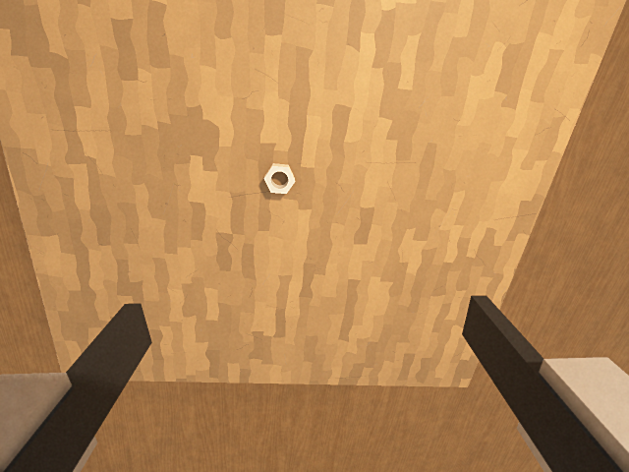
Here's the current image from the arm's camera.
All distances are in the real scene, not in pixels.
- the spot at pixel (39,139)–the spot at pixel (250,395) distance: 1.403 m
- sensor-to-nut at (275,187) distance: 0.301 m
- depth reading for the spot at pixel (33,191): 0.297 m
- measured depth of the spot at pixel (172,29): 0.256 m
